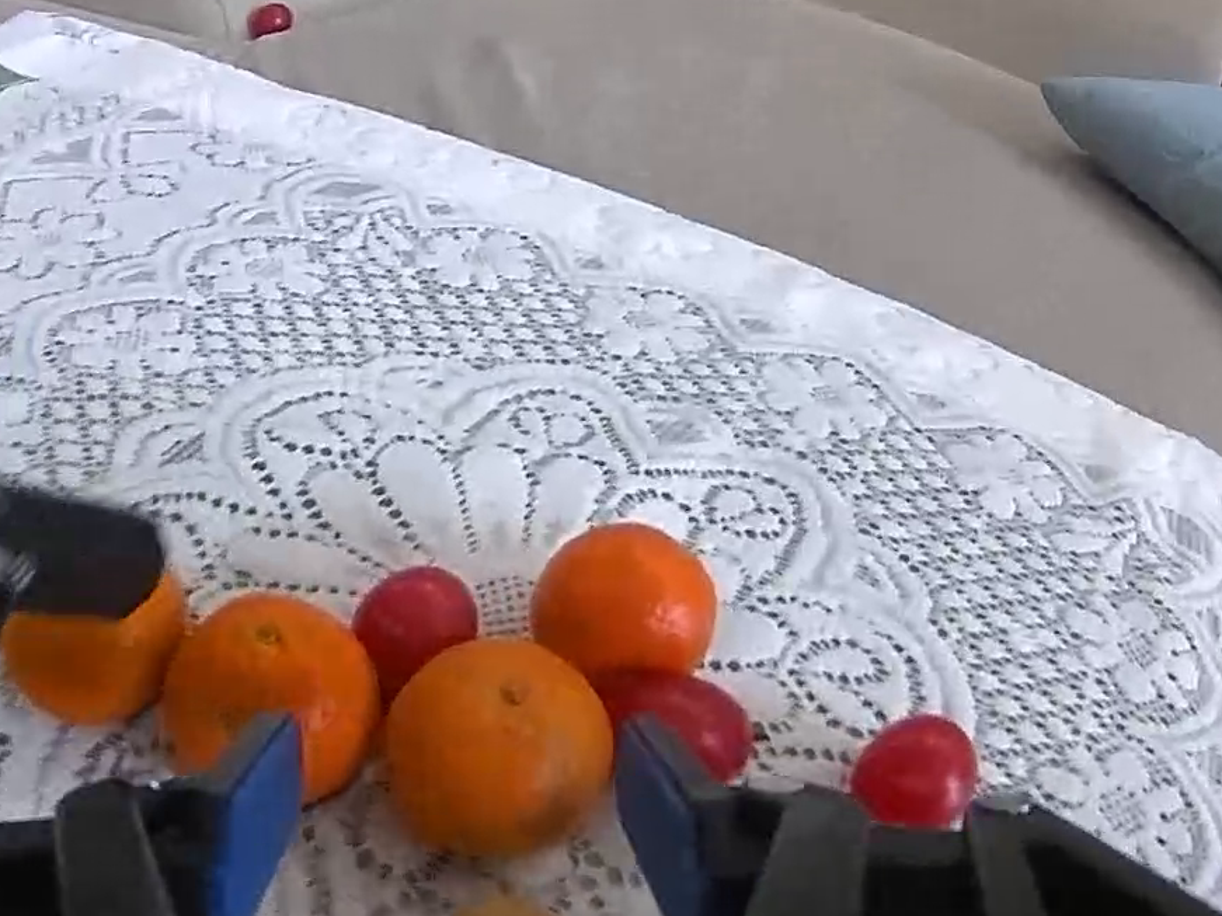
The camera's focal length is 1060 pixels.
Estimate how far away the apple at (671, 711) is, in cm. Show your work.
Real size ≈ 3.8 cm
Endpoints: (597, 677), (750, 747)
Size in the image = √((750 − 597)² + (747 − 677)²) = 168 px
Distance from the camera = focal length × real size / size in the image = 1060 × 3.8 / 168 = 24.0 cm
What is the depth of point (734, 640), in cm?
27.6
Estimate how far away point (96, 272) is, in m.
0.393
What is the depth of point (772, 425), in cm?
35.8
